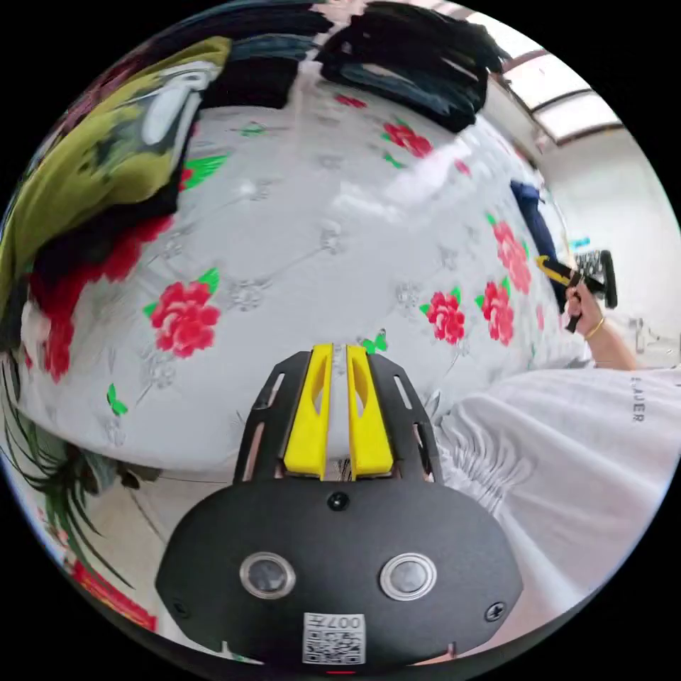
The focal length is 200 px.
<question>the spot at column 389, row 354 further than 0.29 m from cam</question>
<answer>No.</answer>
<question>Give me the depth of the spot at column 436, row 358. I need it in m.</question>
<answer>I'd say 0.229 m.</answer>
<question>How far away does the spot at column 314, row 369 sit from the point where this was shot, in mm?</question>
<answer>Looks like 98 mm.</answer>
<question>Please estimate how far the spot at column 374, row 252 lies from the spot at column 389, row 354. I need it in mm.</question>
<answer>Somewhere around 116 mm.</answer>
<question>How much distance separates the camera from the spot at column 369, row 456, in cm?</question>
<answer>6.3 cm or so.</answer>
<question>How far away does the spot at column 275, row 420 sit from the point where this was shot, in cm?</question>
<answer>It's 7.3 cm away.</answer>
